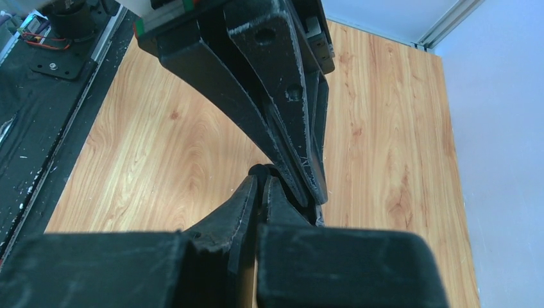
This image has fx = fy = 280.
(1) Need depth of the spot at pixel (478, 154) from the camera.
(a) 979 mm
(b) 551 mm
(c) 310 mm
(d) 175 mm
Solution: b
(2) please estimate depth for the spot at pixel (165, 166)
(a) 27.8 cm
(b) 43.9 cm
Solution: b
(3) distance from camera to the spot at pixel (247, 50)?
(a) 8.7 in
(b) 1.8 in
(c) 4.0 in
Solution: c
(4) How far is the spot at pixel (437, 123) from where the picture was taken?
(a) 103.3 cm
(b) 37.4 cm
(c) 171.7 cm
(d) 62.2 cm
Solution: d
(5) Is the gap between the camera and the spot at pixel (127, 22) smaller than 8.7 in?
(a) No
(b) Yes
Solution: a
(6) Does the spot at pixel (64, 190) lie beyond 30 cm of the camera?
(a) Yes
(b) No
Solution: a
